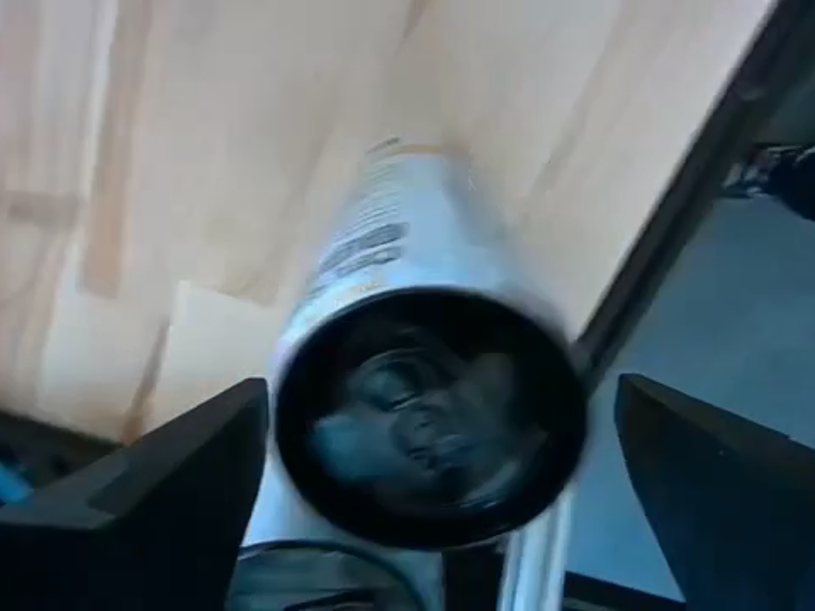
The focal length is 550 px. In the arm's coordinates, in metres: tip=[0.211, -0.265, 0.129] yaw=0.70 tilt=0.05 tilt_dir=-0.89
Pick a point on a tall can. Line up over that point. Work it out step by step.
Tall can: pixel (430, 399)
Going straight down, the gripper lands at: (441, 405)
Gap right in the image ~ -0.002 m
Gap up in the image ~ 0.004 m
Image right, in the arm's axes = (cos(yaw), sin(yaw)) = (cos(0.70), sin(0.70)) = (0.765, 0.644)
Image up, in the arm's axes = (-sin(yaw), cos(yaw)) = (-0.644, 0.765)
Move = gap right * image right + gap up * image up = -0.002 * (0.765, 0.644) + 0.004 * (-0.644, 0.765) = (-0.004, 0.002) m
Target = tip + move = (0.211, -0.265) + (-0.004, 0.002) = (0.207, -0.263) m
Distance to move = sqrt((-0.004)**2 + 0.002**2) = 0.004 m
Already lined up (within 0.02 m)? 0.004 < 0.02, so yes
